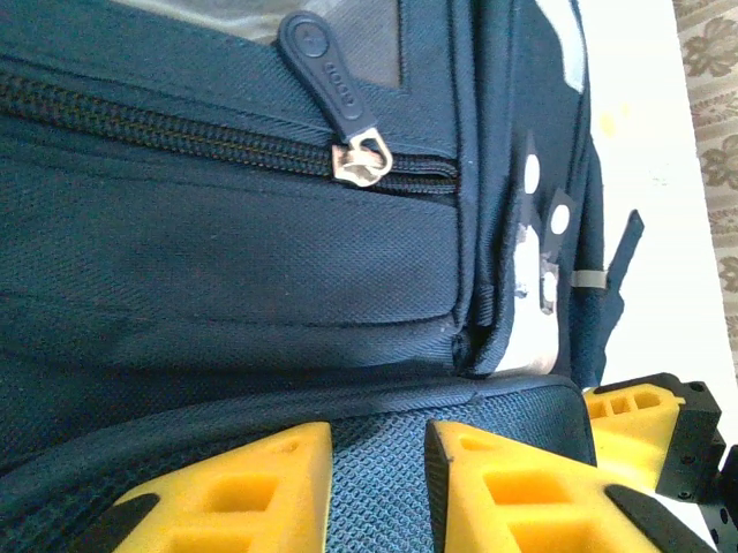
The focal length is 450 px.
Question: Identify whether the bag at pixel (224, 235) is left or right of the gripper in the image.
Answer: The bag at pixel (224, 235) lies to the gripper's left.

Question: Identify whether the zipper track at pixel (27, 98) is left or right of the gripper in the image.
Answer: The zipper track at pixel (27, 98) lies to the gripper's left.

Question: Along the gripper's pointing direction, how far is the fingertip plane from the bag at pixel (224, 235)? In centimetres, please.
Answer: Along where the gripper points, the separation between its tips and the bag at pixel (224, 235) is 2.3 centimetres.

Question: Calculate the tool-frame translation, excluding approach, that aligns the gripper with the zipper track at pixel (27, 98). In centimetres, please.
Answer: Aligning the claw with the zipper track at pixel (27, 98) in the gripper frame takes 6.1 centimetres to the left and 6.6 centimetres up.

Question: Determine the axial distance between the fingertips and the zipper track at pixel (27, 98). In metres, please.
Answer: Along where the gripper points, the separation between its tips and the zipper track at pixel (27, 98) is 0.013 metres.

